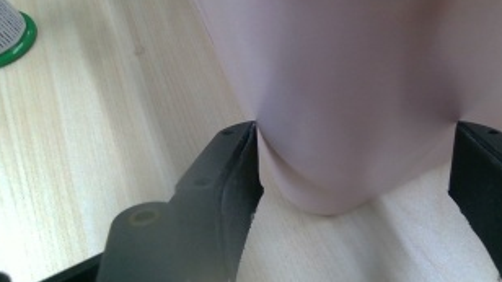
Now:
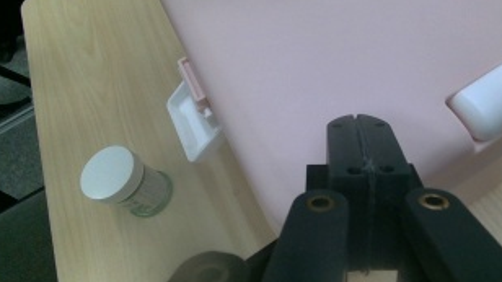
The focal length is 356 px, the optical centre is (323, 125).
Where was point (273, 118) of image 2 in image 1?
out of view
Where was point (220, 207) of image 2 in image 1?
[109, 68]
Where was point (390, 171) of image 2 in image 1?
on the gripper
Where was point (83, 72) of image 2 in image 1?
out of view
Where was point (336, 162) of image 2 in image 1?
on the gripper
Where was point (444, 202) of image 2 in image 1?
on the gripper
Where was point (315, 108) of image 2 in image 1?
out of view
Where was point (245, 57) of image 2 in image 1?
out of view
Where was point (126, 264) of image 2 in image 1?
out of view
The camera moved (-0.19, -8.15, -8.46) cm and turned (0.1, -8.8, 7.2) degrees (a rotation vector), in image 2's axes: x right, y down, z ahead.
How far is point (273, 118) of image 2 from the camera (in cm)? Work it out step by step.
In image 1: out of view, so can't triangulate
Depth ~ 13.0 cm
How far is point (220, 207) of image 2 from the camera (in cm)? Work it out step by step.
In image 1: (109, 68)
Lens distortion: small
Without the rotation = (109, 68) rotated by (-0.1, 8.8, -7.2) degrees = (173, 95)
Disparity in y = 95 - 207 = -112 px
Pixels from centre = 95 - 125 = -30 px
Depth = (focal length * move down - pixels from centre * move ahead) / disparity = (356 * (-8.15) - (-30) * (-8.46)) / (-112) = (-2901.4 - 253.8) / (-112) = -3155.2 / (-112) = 28.2 cm
